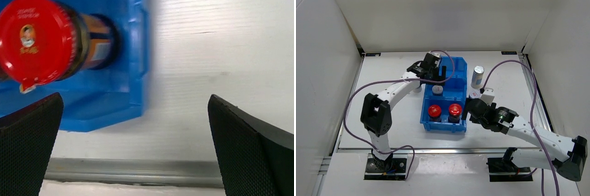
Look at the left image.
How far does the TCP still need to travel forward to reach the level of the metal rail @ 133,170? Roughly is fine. Roughly 2cm.
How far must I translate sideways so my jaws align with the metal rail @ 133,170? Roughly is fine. Left 1cm.
